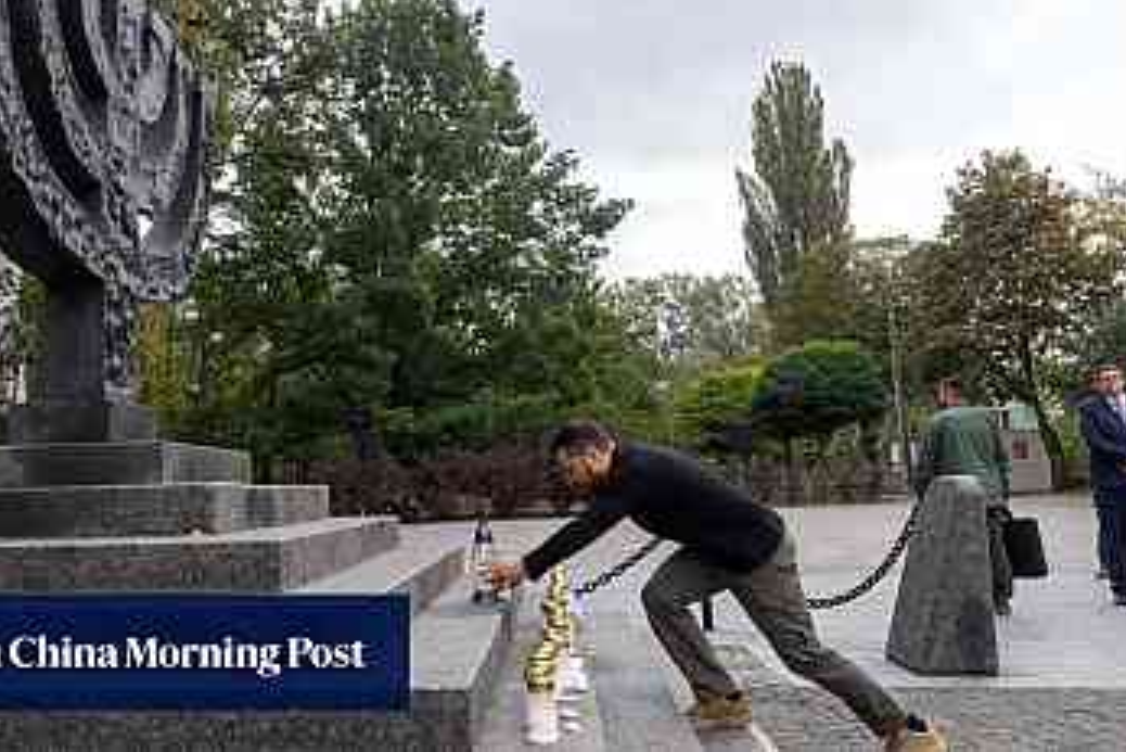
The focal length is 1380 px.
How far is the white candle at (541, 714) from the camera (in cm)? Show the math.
Opposite edges: (543, 691), (543, 745)
True size ≈ 18.5 cm
Size in the image = 745 - 691 = 54 px
Depth = focal length · true size / size in the image = 1380 · 18.5 / 54 = 472.8 cm
